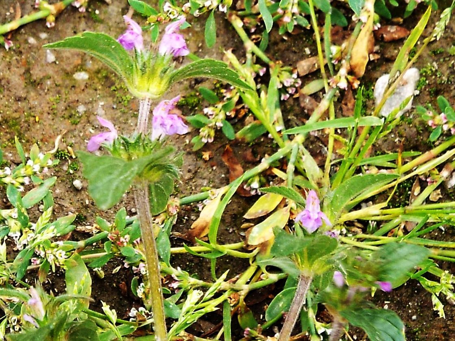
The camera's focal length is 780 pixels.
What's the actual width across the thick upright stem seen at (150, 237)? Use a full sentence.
To fit around the thick upright stem seen at (150, 237), the fingers should spread 0.3 cm.

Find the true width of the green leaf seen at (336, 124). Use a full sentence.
The real-world width of the green leaf seen at (336, 124) is close to 0.3 cm.

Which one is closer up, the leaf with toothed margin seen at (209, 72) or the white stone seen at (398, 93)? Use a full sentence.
Between the leaf with toothed margin seen at (209, 72) and the white stone seen at (398, 93), the one more in the foreground is the leaf with toothed margin.

